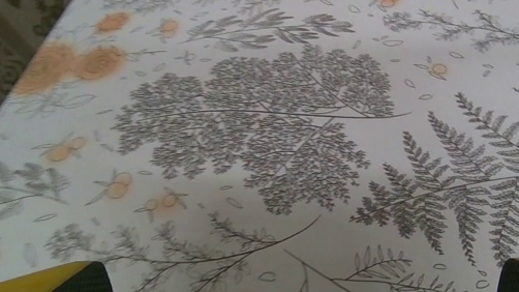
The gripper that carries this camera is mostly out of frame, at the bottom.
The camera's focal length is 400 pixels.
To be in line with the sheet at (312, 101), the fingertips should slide 0.6 cm to the right.
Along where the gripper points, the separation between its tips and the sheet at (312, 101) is 13.8 cm.
